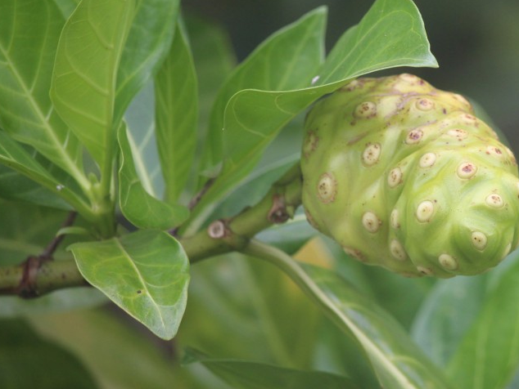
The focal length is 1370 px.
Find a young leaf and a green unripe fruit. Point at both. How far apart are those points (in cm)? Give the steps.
Young leaf: at (106, 29), depth: about 38.4 cm
Green unripe fruit: at (410, 178), depth: about 36.8 cm
Offset across the image: about 9.5 cm
Depth offset = 38.4 - 36.8 = 1.6 cm
Total distance = sqrt(offset across the image^2 + depth offset^2) = sqrt(9.5^2 + 1.6^2) = 9.6 cm
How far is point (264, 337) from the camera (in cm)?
57.3
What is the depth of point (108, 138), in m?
0.41
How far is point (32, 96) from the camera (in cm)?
40.7
